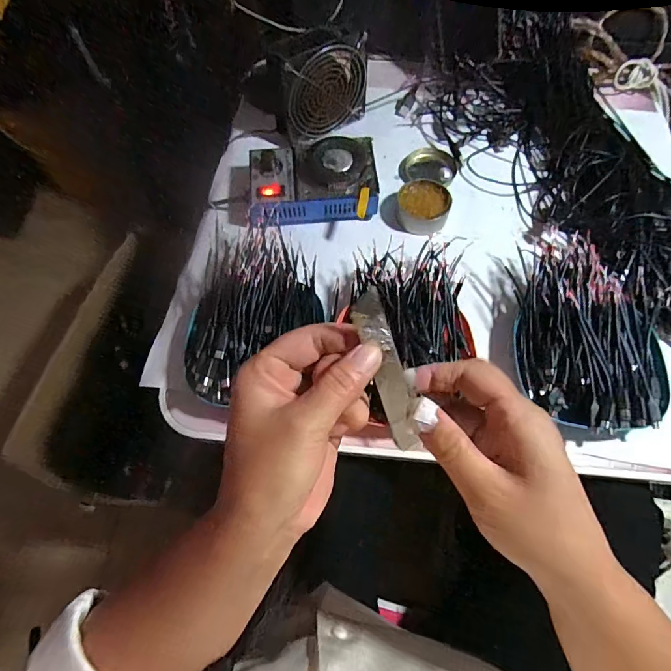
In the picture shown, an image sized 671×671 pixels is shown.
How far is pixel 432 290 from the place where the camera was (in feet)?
1.409

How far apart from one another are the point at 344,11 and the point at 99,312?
0.603 m

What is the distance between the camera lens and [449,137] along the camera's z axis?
1.883 feet

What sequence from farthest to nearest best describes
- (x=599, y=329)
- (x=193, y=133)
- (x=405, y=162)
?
(x=193, y=133)
(x=405, y=162)
(x=599, y=329)

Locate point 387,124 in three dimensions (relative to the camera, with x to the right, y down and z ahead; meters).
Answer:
(0.072, -0.290, 0.606)

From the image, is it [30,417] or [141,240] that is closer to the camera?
[30,417]

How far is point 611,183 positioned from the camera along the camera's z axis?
0.484 meters

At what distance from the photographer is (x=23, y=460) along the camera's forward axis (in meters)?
0.689

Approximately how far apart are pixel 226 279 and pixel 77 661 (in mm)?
307

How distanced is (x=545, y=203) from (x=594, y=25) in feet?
0.867

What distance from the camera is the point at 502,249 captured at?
0.516 m

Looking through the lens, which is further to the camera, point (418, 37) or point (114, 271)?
point (114, 271)

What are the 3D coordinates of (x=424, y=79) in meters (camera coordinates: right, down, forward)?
(0.122, -0.351, 0.605)

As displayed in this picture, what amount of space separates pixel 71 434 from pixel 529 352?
0.768 meters

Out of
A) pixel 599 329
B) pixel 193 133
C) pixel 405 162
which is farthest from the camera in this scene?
pixel 193 133

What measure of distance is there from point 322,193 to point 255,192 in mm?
77

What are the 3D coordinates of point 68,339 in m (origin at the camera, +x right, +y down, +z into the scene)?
(-0.435, 0.007, 0.715)

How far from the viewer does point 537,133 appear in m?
0.572

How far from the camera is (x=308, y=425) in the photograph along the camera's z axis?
0.221 metres

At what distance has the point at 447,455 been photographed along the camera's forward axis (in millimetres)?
229

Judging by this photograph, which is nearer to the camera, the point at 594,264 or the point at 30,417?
the point at 594,264

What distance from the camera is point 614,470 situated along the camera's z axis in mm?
413

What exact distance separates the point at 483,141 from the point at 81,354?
0.718 metres
